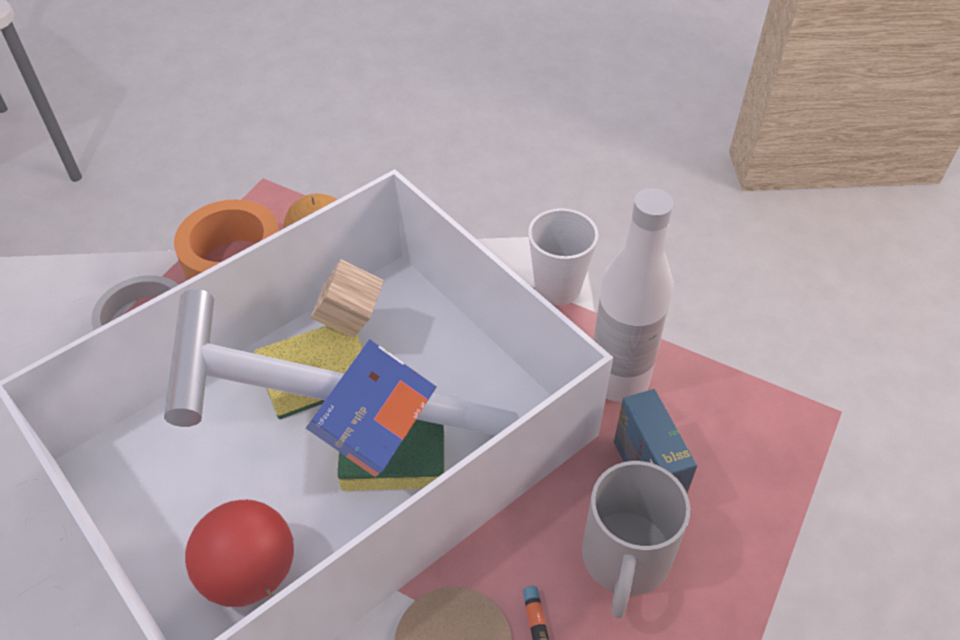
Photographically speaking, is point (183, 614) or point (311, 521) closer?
point (183, 614)

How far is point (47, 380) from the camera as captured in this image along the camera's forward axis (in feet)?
2.48

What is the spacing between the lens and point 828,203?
85.61 inches

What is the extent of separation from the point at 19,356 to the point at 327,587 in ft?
1.48

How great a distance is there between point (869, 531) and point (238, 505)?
1310mm

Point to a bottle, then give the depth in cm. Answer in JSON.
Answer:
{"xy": [636, 297], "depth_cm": 75.0}

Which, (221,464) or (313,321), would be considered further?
(313,321)

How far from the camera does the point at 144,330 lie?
795mm

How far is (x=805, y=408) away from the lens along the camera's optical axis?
2.810 feet

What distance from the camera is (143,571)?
0.75 metres

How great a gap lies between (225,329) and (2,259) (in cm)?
30.6

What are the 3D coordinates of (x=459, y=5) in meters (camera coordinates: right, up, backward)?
(-0.061, 0.938, -2.713)

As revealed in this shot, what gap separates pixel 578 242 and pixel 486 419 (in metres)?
0.23

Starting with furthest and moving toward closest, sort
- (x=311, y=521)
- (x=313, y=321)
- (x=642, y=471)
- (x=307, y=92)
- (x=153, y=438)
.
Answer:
(x=307, y=92), (x=313, y=321), (x=153, y=438), (x=311, y=521), (x=642, y=471)

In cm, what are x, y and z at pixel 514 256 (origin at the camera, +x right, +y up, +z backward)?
(3.7, 6.8, -98.1)

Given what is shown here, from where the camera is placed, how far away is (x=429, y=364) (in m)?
0.89

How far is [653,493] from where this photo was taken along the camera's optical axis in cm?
74.6

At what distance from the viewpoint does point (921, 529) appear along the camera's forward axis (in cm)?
164.1

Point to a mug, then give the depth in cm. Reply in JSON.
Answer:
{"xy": [635, 519], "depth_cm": 78.0}
